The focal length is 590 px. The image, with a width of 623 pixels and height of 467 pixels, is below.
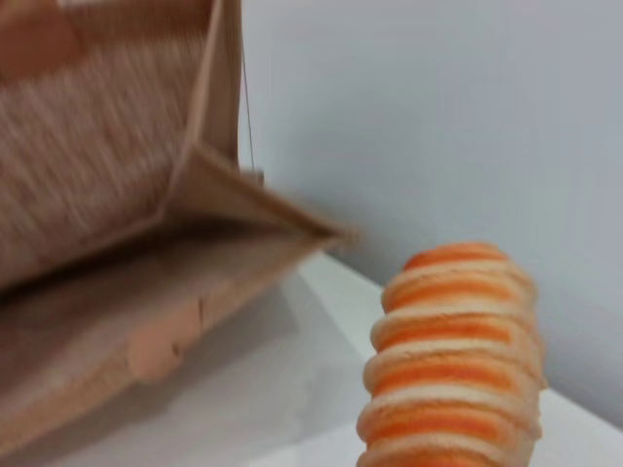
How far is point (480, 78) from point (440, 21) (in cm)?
4.4

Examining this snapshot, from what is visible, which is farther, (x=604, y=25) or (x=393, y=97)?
(x=393, y=97)

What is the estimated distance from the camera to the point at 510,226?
391 mm

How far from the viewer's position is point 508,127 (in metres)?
0.364

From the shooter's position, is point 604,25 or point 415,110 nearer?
point 604,25

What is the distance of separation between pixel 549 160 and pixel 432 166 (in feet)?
0.296

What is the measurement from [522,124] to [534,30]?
5.4 centimetres

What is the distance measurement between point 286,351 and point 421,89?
0.657 ft

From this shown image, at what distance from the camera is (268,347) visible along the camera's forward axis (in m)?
0.400

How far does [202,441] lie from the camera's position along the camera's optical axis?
338 mm

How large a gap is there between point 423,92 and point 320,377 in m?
0.203

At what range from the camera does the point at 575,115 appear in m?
0.329

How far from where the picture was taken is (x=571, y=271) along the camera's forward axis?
36.9 cm

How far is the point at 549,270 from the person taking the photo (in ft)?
1.250

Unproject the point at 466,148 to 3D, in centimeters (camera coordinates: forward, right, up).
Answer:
(39.4, 9.9, 5.8)

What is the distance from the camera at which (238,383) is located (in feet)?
1.236

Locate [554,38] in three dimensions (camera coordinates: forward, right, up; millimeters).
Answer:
(321, 127, 106)

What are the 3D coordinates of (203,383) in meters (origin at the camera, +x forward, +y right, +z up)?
(0.377, -0.073, -0.095)

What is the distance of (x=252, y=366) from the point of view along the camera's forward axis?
38.8 cm

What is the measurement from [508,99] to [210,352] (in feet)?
0.822
